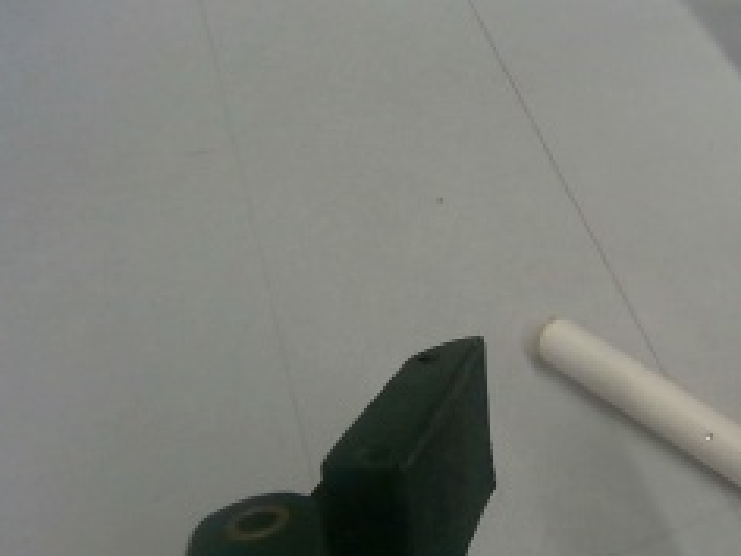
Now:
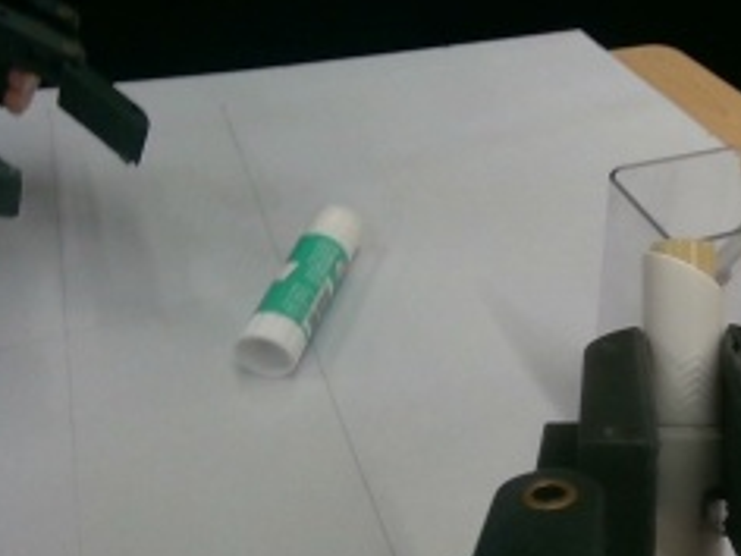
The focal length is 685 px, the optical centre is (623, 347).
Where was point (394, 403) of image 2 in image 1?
[530, 1]
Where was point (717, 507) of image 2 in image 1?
on the gripper
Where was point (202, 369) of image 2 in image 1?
out of view
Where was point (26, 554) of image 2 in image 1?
[172, 85]
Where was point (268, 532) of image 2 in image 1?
[408, 97]
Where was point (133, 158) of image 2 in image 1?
out of view
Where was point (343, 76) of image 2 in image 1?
out of view
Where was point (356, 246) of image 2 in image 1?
out of view
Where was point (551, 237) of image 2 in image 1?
out of view
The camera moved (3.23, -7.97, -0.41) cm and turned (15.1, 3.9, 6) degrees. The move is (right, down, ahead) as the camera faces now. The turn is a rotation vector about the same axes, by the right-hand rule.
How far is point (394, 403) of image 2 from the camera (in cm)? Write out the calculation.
Match in image 1: (530, 1)
Lens distortion: small
Corrected for the turn = (530, 1) rotated by (-15.1, -3.9, -6) degrees = (468, 215)
Disparity in y = 215 - 403 = -188 px
Pixels from centre = 215 - 347 = -132 px
Depth = (focal length × move down - pixels from centre × move ahead) / disparity = (685 × (-7.97) - (-132) × (-0.41)) / (-188) = (-5459.45 - 54.12) / (-188) = -5513.57 / (-188) = 29.3 cm
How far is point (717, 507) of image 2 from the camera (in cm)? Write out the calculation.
Match in image 1: it moves with the camera, so can't triangulate
Depth by eye ≈ 9.2 cm
